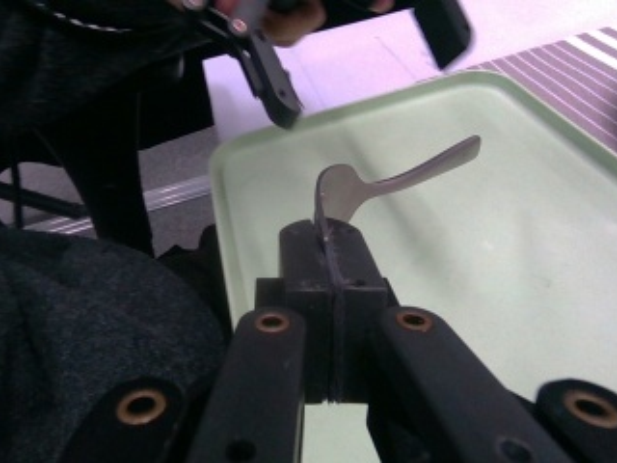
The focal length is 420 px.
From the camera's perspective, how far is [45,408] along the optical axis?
196mm

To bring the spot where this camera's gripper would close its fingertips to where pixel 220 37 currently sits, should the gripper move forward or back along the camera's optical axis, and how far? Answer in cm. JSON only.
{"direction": "forward", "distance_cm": 7.9}

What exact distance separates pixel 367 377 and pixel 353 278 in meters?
0.019

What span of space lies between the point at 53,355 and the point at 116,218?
0.870 ft

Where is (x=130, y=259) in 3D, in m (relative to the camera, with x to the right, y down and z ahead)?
(-0.143, 0.022, 0.326)

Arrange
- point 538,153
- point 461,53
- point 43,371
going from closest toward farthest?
point 43,371, point 461,53, point 538,153

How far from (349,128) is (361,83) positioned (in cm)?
7.6

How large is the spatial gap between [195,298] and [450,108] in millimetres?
262

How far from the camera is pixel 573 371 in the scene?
210 mm

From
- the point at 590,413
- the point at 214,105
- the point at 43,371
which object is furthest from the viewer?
the point at 214,105

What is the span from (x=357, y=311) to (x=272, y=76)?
0.450 ft

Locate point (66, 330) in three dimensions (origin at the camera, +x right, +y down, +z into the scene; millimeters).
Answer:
(-130, 54, 216)

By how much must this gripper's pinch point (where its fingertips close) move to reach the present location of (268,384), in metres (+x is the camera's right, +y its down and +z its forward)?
(-0.006, 0.015, -0.055)

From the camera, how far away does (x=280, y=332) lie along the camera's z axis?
0.069 metres

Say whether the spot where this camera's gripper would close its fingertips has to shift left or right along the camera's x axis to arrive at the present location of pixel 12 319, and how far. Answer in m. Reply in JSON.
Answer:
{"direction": "left", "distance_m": 0.151}

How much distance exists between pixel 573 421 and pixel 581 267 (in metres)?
0.227

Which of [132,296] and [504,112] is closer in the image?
[132,296]

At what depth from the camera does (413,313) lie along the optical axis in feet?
0.248

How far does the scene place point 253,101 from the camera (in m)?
0.423

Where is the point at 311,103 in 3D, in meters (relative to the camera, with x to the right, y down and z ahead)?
(0.002, -0.124, 0.407)

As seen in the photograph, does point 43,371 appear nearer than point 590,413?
No

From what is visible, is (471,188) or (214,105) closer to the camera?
(471,188)

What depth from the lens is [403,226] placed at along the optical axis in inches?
11.25

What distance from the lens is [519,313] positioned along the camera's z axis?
0.234 metres

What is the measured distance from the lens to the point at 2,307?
19.7 cm

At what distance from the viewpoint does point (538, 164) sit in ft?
1.005

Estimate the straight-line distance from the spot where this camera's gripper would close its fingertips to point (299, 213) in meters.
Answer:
0.198
